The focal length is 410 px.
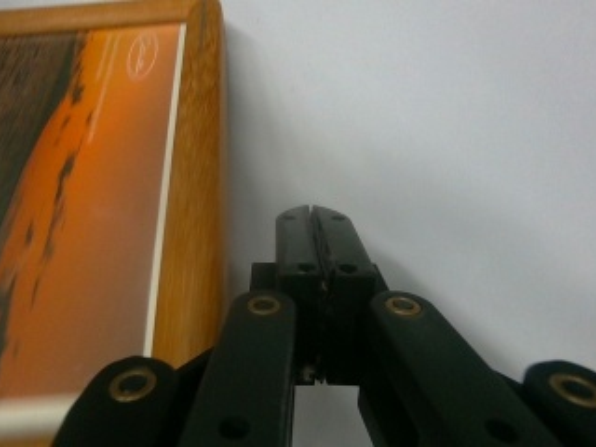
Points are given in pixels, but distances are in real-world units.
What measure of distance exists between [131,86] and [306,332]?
0.11m

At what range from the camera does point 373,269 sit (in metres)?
0.08

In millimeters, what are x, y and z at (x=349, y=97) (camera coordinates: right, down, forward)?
(21, -52, 170)

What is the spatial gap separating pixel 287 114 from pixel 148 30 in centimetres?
6.3

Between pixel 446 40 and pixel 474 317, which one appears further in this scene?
pixel 446 40

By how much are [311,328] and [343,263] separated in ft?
0.05

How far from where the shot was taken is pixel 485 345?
139 millimetres

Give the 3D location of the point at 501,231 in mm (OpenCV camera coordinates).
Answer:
(74, 3, 153)

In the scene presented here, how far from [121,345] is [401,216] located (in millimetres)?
105

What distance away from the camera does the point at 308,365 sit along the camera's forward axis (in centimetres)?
8.1

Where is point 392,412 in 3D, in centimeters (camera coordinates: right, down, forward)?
(1.5, 3.0, 6.6)

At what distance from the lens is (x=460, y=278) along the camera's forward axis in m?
0.15

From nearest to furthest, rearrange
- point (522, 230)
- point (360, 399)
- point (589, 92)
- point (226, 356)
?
point (226, 356)
point (360, 399)
point (522, 230)
point (589, 92)

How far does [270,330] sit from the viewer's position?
0.07 meters

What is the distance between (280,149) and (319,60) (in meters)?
0.05

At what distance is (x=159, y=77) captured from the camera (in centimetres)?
14.5

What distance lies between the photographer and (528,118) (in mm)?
171

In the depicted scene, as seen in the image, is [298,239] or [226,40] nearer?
[298,239]

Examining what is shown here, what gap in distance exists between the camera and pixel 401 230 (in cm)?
15.2

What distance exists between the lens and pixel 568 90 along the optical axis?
17.6cm

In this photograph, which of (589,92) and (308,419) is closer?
(308,419)

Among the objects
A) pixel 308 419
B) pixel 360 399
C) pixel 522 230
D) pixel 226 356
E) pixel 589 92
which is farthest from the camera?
pixel 589 92

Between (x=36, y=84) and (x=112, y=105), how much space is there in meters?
0.03
